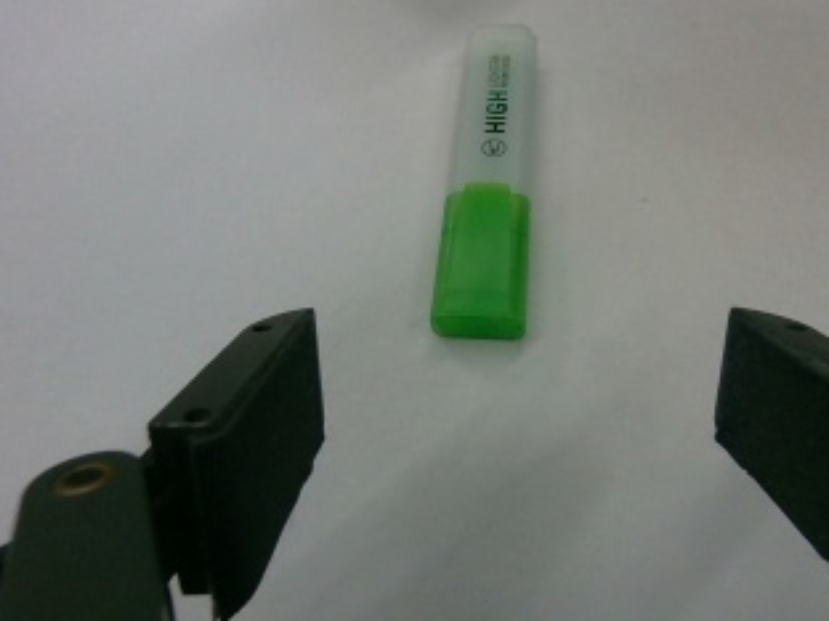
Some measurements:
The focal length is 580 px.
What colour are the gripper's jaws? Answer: Black or very dark
Edge to edge, how wide is the marker at <487, 184>? In cm, please. Answer: Approximately 2.4 centimetres
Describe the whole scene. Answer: A highlighter with a green cap and a pale, translucent body lies on a plain white surface. Two dark gripper jaws reach in from the lower left and right edges, and they aren't holding anything.
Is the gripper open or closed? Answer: The gripper is open, with a wide gap between its two jaws.
